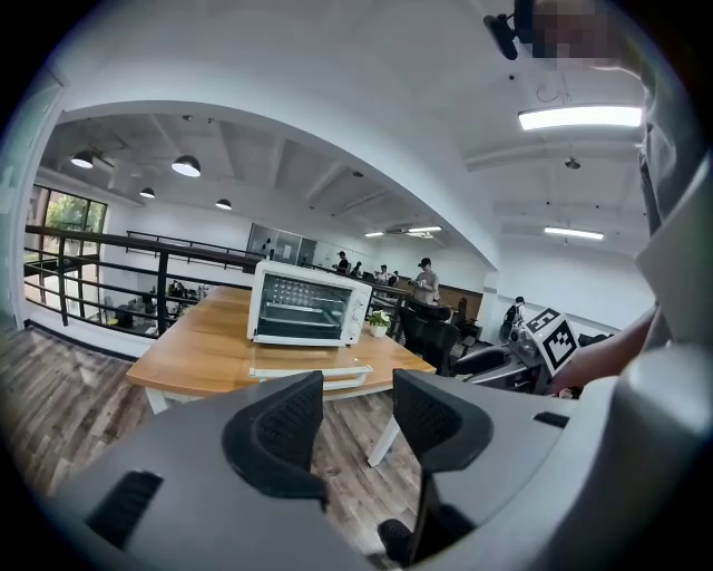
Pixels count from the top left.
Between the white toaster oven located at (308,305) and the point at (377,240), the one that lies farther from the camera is the point at (377,240).
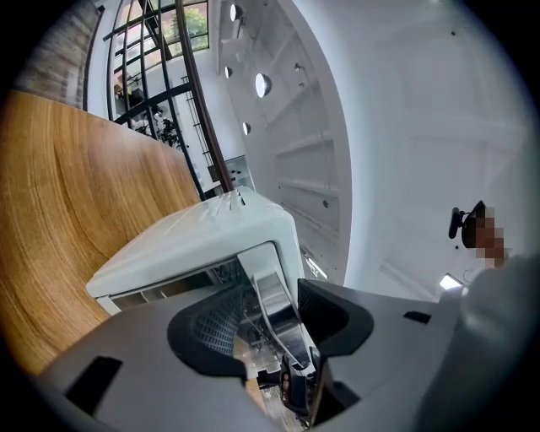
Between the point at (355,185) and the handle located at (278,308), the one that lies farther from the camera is the point at (355,185).
